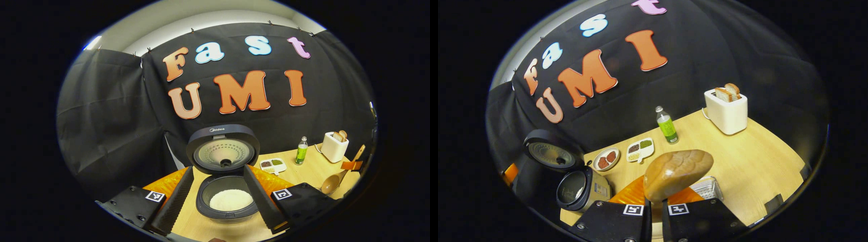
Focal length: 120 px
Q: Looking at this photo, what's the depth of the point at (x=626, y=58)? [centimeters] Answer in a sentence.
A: I'd say 55.2 cm.
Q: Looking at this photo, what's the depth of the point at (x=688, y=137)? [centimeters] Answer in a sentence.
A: I'd say 53.2 cm.
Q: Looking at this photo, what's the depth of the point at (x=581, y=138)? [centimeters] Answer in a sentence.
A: I'd say 79.3 cm.
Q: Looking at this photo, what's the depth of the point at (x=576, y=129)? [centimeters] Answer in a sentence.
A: I'd say 74.6 cm.
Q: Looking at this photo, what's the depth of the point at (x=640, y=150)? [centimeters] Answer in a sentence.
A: I'd say 58.1 cm.
